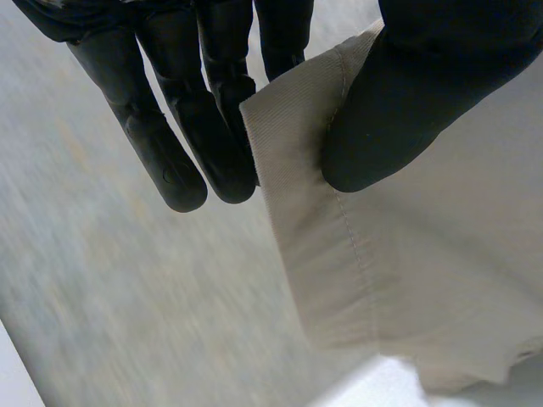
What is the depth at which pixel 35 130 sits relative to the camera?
23.18 inches

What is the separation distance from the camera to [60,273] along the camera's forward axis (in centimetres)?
55.5

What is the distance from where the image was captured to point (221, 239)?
587mm

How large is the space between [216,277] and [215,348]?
0.117m

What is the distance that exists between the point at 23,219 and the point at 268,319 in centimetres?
45.3

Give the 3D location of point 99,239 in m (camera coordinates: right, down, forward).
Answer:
(-0.296, 0.057, 0.568)

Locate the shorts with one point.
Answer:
(407, 281)

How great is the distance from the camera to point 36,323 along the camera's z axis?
1.770 ft

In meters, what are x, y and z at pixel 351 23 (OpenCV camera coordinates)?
(0.163, -0.378, 0.681)

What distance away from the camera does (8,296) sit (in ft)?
1.780

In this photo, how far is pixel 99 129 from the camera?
1.963 ft

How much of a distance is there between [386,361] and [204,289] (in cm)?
32.7

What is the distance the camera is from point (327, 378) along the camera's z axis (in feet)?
1.863

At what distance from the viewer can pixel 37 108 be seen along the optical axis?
1.952 ft

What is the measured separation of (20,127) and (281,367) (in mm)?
622
